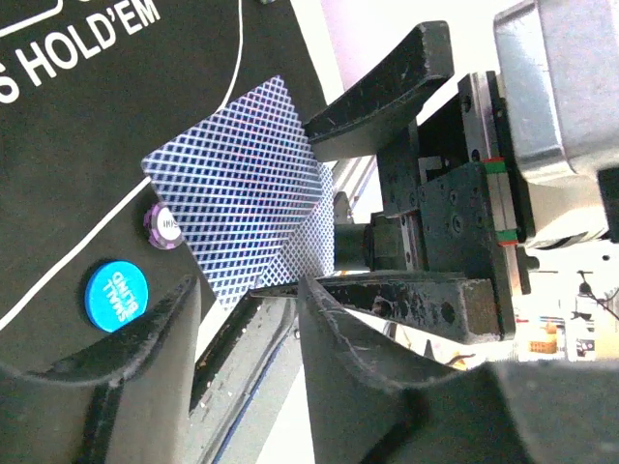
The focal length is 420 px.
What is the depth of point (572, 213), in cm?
13.7
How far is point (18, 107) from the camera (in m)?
0.245
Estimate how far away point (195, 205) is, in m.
0.147
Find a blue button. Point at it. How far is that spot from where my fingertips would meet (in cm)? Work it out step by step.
Where the fingertips would meet: at (247, 282), depth ≈ 14.9 cm
Blue button: at (116, 299), depth ≈ 29.1 cm
Ahead = object depth - fingertip depth = 29.1 - 14.9 = 14.2 cm
Right of the fingertips ≈ -9.4 cm
Down from the fingertips ≈ 2.9 cm
Distance = √(ahead² + right² + down²) = √(14.2² + (-9.4)² + 2.9²) = 17.3 cm
